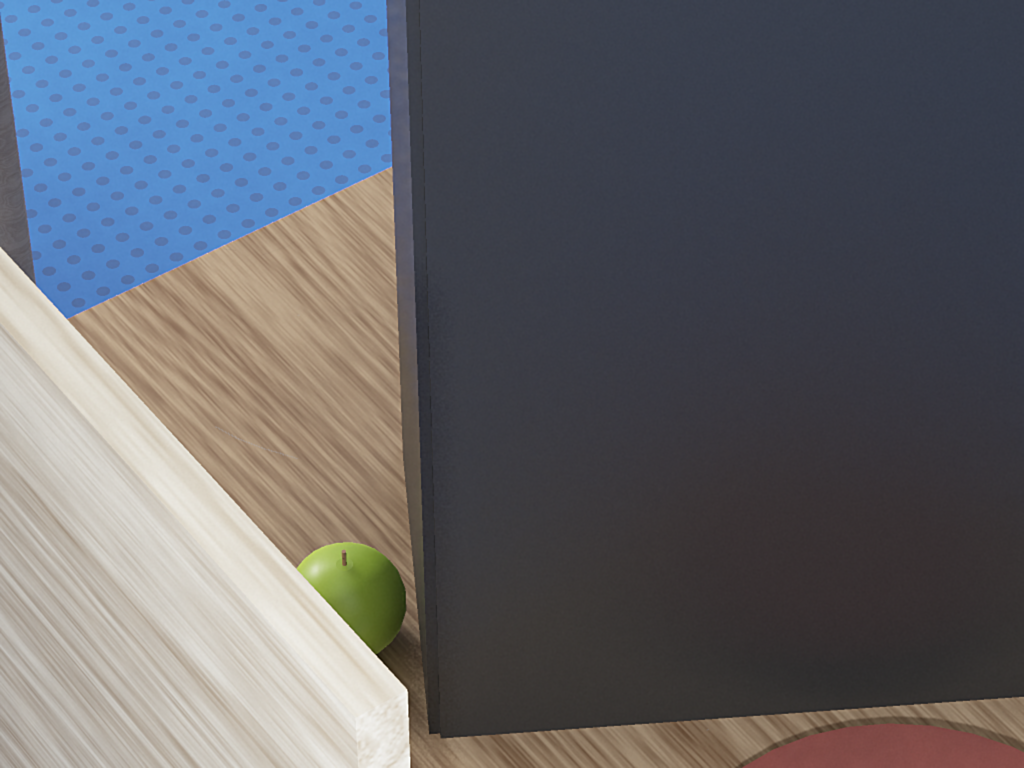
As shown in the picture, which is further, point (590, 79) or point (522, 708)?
point (522, 708)

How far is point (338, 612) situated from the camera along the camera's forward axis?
1908 mm

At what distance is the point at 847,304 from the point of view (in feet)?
5.62

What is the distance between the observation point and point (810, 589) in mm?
1854

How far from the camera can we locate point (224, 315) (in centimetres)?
214.2

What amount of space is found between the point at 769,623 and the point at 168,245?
1.37 m

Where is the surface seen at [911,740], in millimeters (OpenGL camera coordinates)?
(208, -185, -1887)

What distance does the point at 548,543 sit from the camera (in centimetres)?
181.2

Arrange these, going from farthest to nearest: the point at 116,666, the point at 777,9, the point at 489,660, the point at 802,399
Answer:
the point at 489,660, the point at 802,399, the point at 777,9, the point at 116,666

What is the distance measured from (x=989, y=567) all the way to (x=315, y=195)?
56.12 inches

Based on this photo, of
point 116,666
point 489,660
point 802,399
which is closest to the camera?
point 116,666

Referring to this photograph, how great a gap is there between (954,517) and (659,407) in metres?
0.18

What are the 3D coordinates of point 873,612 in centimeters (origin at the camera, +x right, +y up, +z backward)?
(18.6, -11.8, -187.1)

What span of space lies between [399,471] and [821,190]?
0.46 m

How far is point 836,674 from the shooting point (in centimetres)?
190.2

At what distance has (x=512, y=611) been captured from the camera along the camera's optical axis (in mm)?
1845

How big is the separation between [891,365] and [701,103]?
19.8 cm

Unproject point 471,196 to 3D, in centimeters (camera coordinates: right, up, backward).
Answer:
(-1.8, 8.5, -164.5)

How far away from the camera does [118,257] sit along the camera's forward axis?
313.6cm

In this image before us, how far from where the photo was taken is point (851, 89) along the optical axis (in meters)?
1.62

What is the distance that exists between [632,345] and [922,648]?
28.1 centimetres

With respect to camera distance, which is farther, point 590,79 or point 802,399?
point 802,399

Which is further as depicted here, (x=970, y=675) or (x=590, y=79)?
(x=970, y=675)
